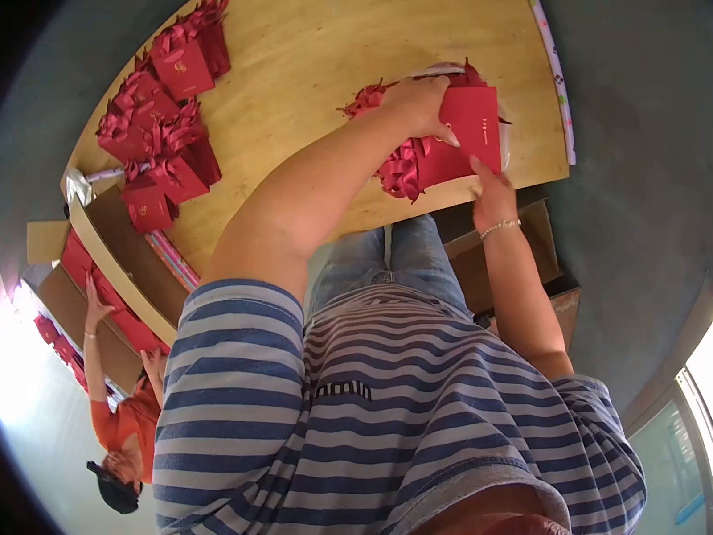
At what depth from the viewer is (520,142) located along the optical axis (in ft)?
1.773

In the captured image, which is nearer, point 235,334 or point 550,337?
point 235,334

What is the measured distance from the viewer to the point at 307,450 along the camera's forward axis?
0.420 ft

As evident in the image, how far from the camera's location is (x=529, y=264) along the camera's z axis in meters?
0.310

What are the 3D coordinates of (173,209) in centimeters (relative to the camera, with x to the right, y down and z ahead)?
(-57.2, -17.5, 69.7)

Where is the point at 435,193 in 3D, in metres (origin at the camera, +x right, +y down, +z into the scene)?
(0.198, -0.190, 0.659)

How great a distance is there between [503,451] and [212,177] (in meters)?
0.762

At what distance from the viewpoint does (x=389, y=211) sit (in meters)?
0.685

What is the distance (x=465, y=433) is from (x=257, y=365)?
0.420 feet

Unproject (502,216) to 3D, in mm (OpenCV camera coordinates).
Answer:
(187, -67, 314)

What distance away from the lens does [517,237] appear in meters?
0.312

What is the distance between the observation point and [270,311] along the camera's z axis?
0.549ft

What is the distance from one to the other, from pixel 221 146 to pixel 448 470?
77.2 cm

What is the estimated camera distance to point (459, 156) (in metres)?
0.376

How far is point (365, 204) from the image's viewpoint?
2.234 feet

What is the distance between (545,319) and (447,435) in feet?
0.835

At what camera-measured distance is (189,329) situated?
148 mm

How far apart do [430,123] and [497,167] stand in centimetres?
13.6

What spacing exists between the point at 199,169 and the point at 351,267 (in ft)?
1.494
